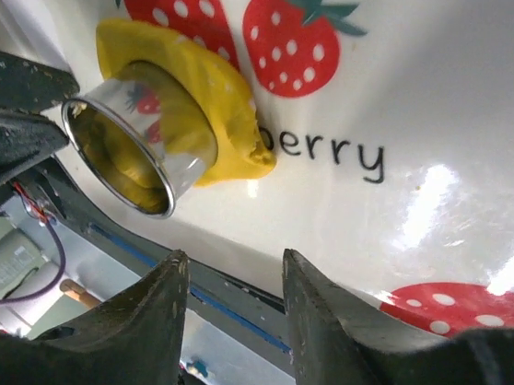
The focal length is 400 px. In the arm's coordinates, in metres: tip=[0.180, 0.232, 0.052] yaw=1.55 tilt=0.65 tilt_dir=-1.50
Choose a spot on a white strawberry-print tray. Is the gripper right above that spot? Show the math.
White strawberry-print tray: pixel (440, 92)
Where the gripper would land: (290, 191)
Gap right in the picture ≈ 0.037 m
Gap up in the picture ≈ 0.068 m
Picture right, in the arm's axes = (cos(yaw), sin(yaw)) = (cos(1.55), sin(1.55)) = (0.021, 1.000)
Picture up, in the arm's axes = (-sin(yaw), cos(yaw)) = (-1.000, 0.021)
Move = gap right × picture right + gap up × picture up = 0.037 × (0.021, 1.000) + 0.068 × (-1.000, 0.021) = (-0.067, 0.038) m
New position = tip + move = (0.180, 0.232) + (-0.067, 0.038) = (0.113, 0.270) m
Length of the move = √((-0.067)² + 0.038²) = 0.077 m
Lined up (within 0.02 m)? 0.077 ≥ 0.02, so no
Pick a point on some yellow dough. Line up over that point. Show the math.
Yellow dough: pixel (134, 41)
Where the gripper would land: (290, 191)
Gap right in the picture ≈ -0.071 m
Gap up in the picture ≈ 0.047 m
Picture right, in the arm's axes = (cos(yaw), sin(yaw)) = (cos(1.55), sin(1.55)) = (0.021, 1.000)
Picture up, in the arm's axes = (-sin(yaw), cos(yaw)) = (-1.000, 0.021)
Move = gap right × picture right + gap up × picture up = -0.071 × (0.021, 1.000) + 0.047 × (-1.000, 0.021) = (-0.048, -0.070) m
New position = tip + move = (0.180, 0.232) + (-0.048, -0.070) = (0.132, 0.162) m
Length of the move = √((-0.048)² + (-0.070)²) = 0.085 m
Lined up before the move (within 0.02 m)? 0.085 ≥ 0.02, so no
